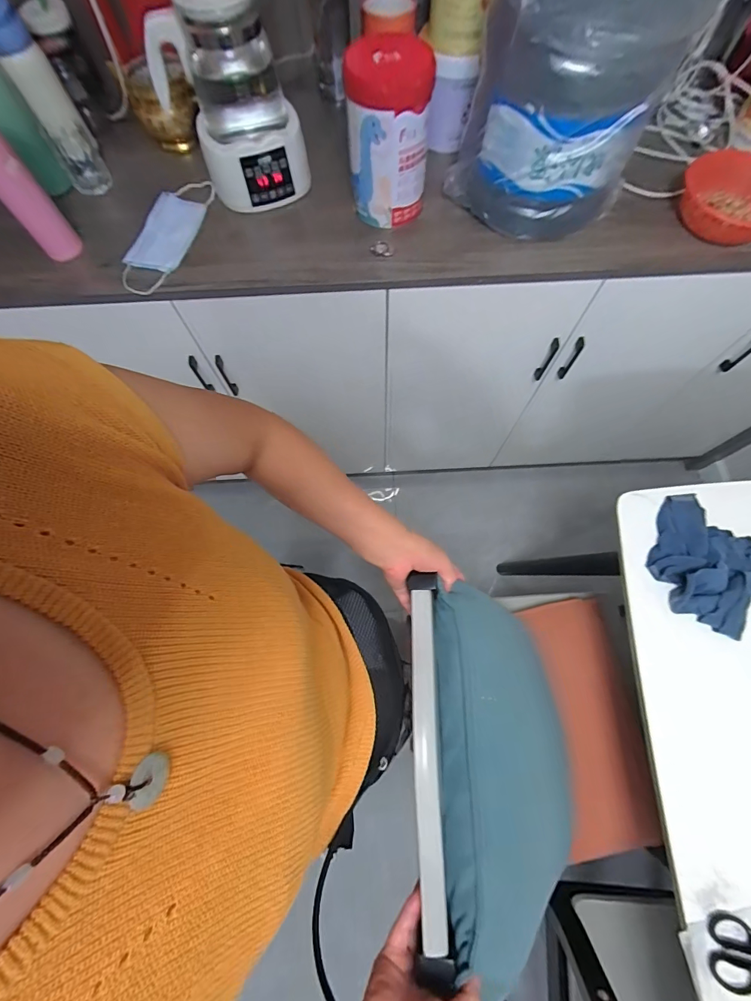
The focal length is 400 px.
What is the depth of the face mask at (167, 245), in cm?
69.9
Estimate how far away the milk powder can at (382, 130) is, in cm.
63.4
